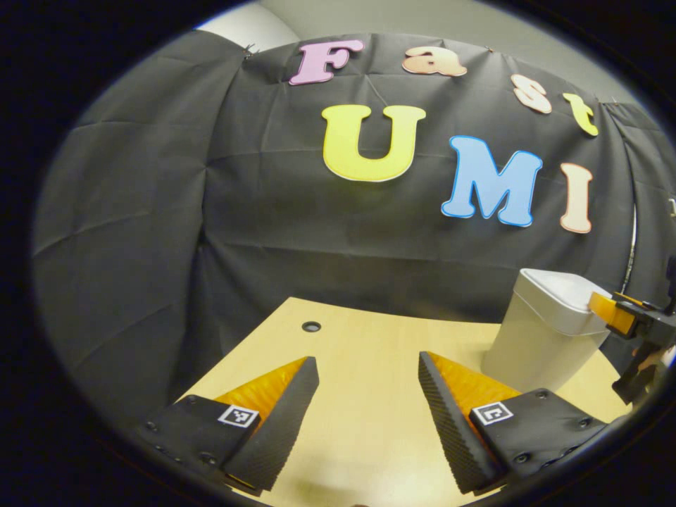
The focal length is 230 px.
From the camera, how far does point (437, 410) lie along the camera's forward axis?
74mm

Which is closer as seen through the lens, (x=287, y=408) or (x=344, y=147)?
(x=287, y=408)

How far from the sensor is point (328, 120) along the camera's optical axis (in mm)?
600

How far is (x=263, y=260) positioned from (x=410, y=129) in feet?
2.249

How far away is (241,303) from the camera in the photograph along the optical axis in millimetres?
858

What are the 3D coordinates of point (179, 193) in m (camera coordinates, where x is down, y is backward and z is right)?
(-0.254, -0.665, -0.599)

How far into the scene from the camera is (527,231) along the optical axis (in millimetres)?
530

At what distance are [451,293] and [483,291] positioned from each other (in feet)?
0.376

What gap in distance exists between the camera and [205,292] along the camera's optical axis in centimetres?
86.7

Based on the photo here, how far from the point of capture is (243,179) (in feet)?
2.352

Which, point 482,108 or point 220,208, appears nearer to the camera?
point 482,108

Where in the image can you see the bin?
(539, 339)

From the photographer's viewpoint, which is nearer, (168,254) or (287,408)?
(287,408)

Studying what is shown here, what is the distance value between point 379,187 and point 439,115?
0.331 meters

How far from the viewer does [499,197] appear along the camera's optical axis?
0.528m

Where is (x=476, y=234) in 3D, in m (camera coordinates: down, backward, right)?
(-0.067, -0.587, 0.415)

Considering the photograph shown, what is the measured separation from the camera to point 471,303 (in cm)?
64.6

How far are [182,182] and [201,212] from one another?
171 millimetres

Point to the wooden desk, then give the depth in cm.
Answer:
(367,415), 32.8 cm
